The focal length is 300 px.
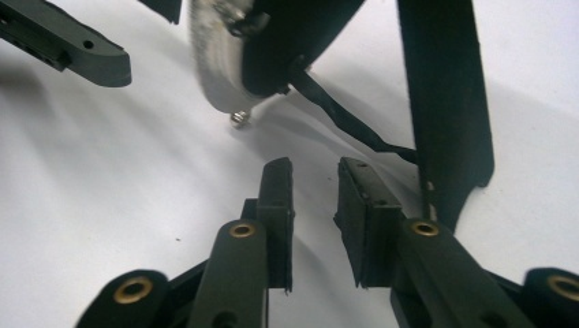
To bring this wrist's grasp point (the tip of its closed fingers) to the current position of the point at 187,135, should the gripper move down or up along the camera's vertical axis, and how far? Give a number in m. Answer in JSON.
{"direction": "up", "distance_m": 0.022}

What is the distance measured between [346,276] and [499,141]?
118 millimetres

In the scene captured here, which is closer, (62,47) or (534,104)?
(62,47)

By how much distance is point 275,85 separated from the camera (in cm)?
13.1

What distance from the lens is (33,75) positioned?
201 millimetres

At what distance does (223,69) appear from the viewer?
0.115m

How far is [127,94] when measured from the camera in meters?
0.189

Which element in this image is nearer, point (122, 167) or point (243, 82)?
point (243, 82)

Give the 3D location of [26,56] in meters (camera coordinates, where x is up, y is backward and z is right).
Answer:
(0.078, -0.214, -0.190)

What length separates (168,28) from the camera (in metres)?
0.236

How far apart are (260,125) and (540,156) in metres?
0.154

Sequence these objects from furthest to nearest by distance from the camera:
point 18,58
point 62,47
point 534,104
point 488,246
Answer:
point 18,58 → point 534,104 → point 488,246 → point 62,47

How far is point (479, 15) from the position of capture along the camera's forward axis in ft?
0.790

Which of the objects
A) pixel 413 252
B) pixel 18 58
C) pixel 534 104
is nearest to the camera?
pixel 413 252

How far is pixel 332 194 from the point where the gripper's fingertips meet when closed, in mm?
36

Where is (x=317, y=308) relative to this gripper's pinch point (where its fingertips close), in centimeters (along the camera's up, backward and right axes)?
(-5.0, -0.3, 0.2)

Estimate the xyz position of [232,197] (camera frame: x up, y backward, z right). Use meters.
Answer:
(-0.016, -0.144, -0.027)

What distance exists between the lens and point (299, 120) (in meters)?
0.175

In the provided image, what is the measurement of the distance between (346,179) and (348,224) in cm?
1.4

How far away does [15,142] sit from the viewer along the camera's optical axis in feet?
0.545

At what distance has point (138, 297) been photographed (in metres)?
0.052

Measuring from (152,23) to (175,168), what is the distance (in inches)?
6.03

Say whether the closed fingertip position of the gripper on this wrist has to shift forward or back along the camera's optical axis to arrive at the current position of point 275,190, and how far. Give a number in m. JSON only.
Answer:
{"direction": "back", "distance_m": 0.030}

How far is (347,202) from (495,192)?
100mm

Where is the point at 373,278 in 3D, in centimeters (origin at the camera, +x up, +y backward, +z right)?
(-3.0, -7.7, 2.2)

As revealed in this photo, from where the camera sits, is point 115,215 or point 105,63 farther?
point 115,215

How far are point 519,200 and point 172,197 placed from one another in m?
0.169
